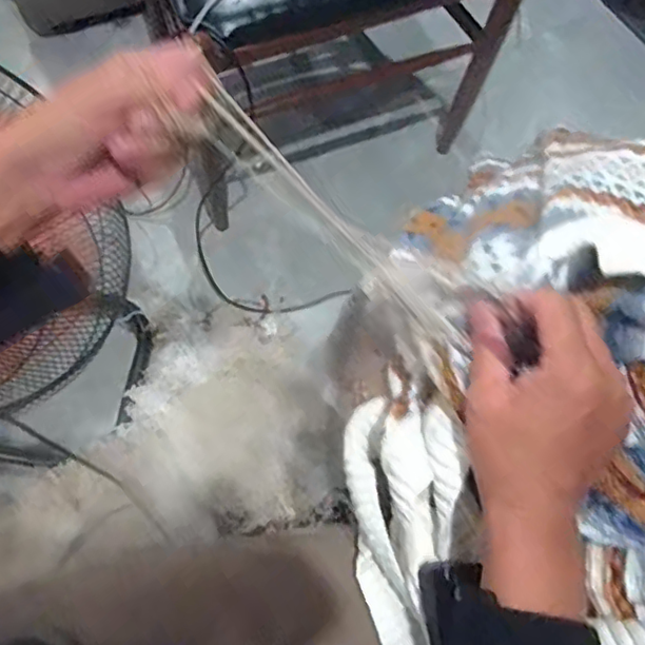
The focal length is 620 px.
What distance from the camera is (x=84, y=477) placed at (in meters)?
0.83

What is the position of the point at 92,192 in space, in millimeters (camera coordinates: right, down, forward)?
(-126, -71, 326)

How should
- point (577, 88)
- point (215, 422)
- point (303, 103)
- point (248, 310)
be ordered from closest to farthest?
1. point (215, 422)
2. point (248, 310)
3. point (303, 103)
4. point (577, 88)

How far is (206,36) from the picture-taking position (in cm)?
68.6

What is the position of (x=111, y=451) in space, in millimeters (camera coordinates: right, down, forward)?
(-291, 175, 848)

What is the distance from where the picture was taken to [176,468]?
853mm

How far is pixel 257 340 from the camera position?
0.96m

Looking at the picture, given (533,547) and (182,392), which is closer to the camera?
(533,547)

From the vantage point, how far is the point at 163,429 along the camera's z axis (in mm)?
874

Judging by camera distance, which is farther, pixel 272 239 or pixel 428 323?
pixel 272 239

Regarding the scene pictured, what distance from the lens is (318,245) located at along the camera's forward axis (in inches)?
39.87

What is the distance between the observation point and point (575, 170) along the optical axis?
0.38 m

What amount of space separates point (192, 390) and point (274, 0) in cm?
54.3

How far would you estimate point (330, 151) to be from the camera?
3.663 ft

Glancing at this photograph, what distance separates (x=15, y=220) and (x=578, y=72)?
128.3cm

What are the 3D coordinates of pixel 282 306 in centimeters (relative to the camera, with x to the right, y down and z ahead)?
(-6.5, -2.8, 99.8)

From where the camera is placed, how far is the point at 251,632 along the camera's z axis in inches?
15.85

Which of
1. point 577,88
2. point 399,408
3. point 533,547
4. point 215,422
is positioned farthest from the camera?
point 577,88

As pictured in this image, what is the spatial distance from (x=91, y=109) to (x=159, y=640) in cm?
33.0

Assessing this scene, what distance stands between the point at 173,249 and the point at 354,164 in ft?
1.21

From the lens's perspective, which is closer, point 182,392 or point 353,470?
point 353,470

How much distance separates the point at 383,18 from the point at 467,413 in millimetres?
634

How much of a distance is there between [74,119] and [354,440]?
10.18 inches
